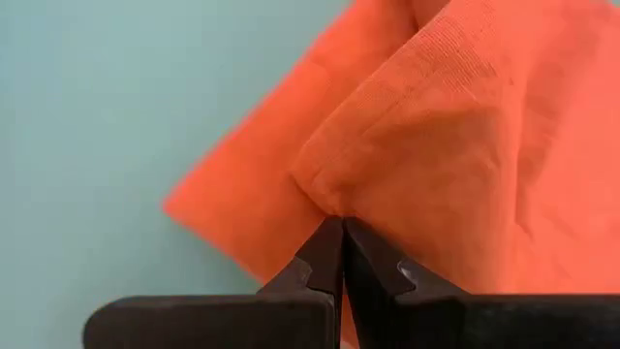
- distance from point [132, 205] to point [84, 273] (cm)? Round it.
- 3 cm or so.
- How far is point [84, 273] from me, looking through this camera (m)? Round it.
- The camera is 0.12 m from point [84, 273].
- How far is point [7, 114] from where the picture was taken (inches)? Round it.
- The camera is 5 in from point [7, 114].
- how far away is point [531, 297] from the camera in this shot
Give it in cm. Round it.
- That's 4 cm.
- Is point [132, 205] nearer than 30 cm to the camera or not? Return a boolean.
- True
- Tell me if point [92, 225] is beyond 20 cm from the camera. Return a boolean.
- False
